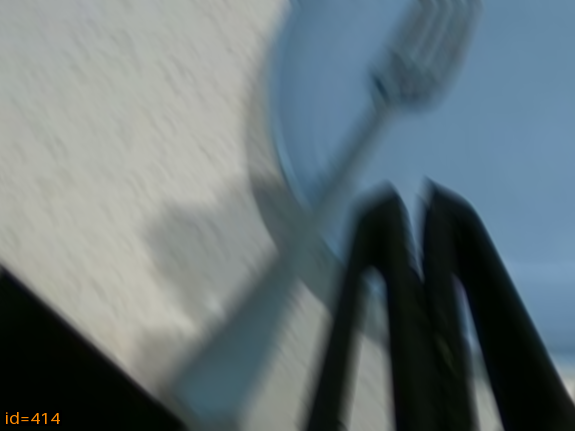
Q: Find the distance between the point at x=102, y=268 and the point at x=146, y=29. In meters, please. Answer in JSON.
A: {"value_m": 0.10}
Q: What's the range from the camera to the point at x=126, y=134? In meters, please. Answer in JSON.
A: {"value_m": 0.26}
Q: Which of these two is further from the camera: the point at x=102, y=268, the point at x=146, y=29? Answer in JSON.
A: {"value": "point at x=146, y=29"}
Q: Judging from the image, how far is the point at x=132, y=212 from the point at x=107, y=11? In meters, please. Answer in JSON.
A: {"value_m": 0.09}
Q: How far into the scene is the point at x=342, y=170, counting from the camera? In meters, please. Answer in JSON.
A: {"value_m": 0.25}
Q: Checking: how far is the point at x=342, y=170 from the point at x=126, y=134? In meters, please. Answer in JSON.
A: {"value_m": 0.08}
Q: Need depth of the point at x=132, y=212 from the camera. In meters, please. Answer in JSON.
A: {"value_m": 0.25}
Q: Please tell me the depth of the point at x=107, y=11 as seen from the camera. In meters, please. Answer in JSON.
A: {"value_m": 0.29}
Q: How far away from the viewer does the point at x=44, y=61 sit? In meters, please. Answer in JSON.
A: {"value_m": 0.27}
